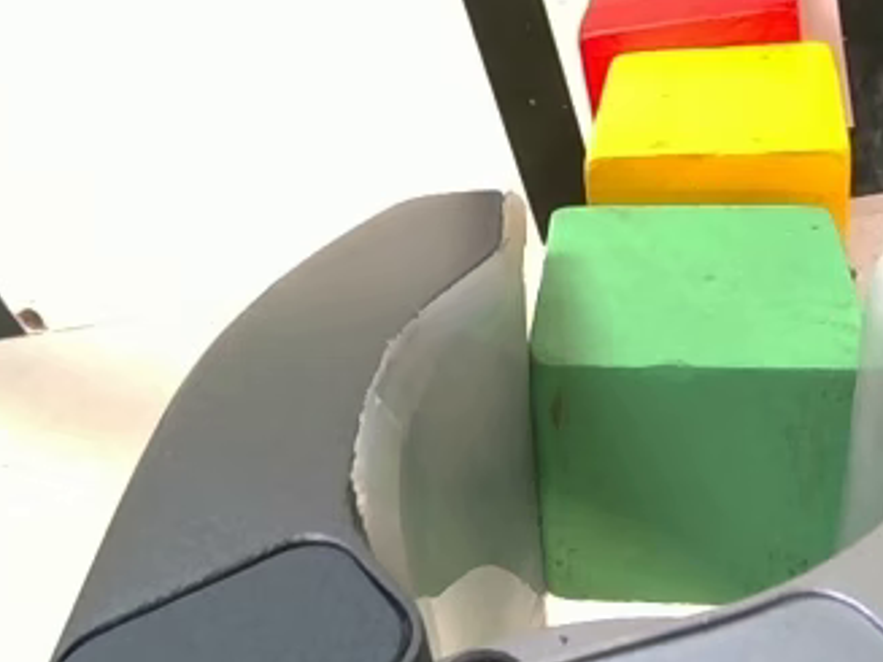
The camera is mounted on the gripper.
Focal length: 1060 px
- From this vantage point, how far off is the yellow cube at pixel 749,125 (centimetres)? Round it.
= 16
